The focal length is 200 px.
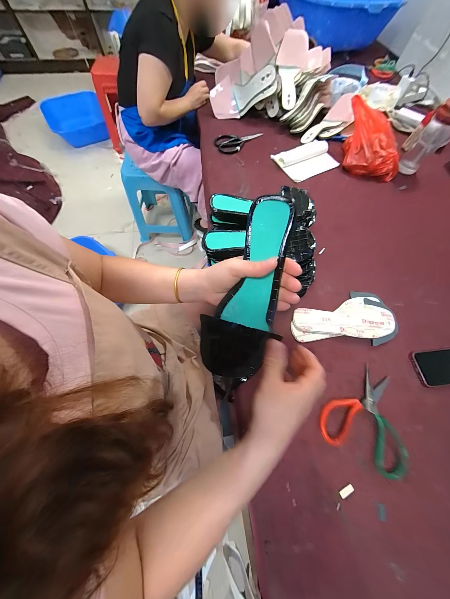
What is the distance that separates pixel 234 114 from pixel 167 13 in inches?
12.55

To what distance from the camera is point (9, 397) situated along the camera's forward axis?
123mm

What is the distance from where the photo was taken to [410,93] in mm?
864

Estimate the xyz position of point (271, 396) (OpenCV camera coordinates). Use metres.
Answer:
(0.054, 0.112, 0.230)

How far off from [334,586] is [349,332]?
41.1cm

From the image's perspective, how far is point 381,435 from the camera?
0.387 metres

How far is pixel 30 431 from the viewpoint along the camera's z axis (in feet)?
0.412

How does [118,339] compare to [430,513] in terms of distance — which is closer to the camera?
[118,339]

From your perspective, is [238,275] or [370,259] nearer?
[238,275]

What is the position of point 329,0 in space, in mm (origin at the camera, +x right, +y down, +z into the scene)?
(458, -1316, 876)

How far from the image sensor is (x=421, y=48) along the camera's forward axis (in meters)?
0.910

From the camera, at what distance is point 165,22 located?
63.0 cm

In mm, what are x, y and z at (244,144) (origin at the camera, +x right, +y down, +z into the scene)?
(71, -580, 743)

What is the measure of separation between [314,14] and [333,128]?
66.9 cm

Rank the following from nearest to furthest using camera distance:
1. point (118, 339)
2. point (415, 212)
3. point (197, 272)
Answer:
point (118, 339), point (197, 272), point (415, 212)

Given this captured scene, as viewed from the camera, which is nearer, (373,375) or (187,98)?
(373,375)

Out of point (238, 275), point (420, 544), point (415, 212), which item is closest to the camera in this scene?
point (238, 275)

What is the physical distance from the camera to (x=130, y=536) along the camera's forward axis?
8.45 inches

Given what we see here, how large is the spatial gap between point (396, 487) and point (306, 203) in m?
0.602

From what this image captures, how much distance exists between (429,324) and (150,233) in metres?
1.416

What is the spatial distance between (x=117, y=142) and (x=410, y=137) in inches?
79.97

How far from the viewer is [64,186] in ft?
5.641

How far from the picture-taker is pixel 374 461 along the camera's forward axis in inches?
14.84
